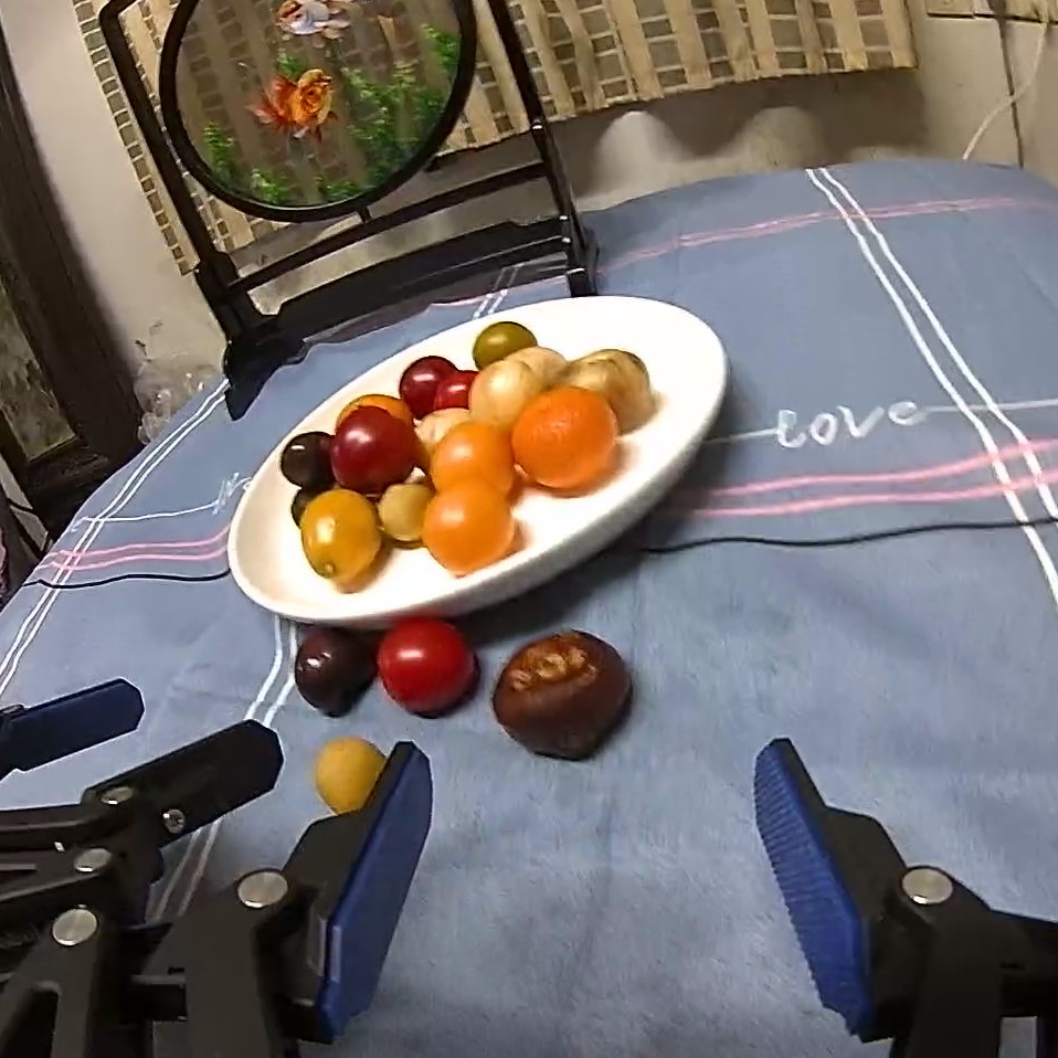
<question>Guess how far the red tomato located at 424,656 is from the lens. A rough figure will do.</question>
<answer>Approx. 22 cm.</answer>
<question>How far is the red fruit located at 374,452 from where the picture was taken? A rough figure will do.</question>
<answer>Approx. 28 cm.</answer>
<question>how wide would u say the red tomato located at 424,656 is
A rough figure will do.</question>
<answer>Approx. 3 cm.</answer>
<question>For the dark fruit located at 564,687 and the plate located at 681,352, whose distance to the camera is larger?</question>
<answer>The plate.</answer>
